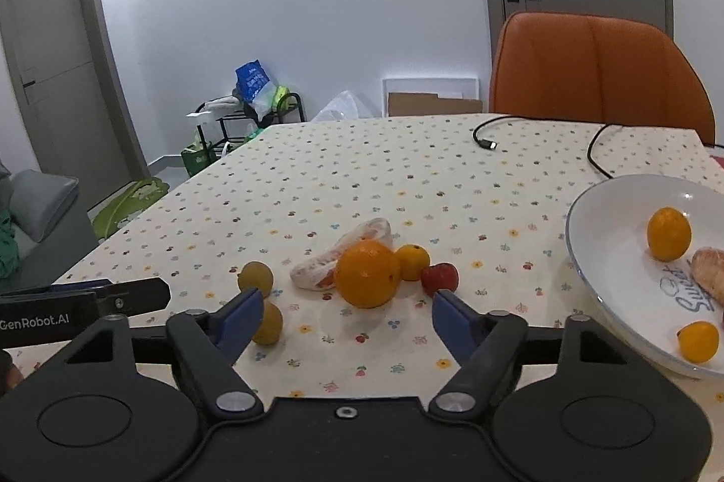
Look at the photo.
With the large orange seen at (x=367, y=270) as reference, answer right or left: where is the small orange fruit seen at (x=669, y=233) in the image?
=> right
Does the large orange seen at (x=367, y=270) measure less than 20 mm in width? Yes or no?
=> No.
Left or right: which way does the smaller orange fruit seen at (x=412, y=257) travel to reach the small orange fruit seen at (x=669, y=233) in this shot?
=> right
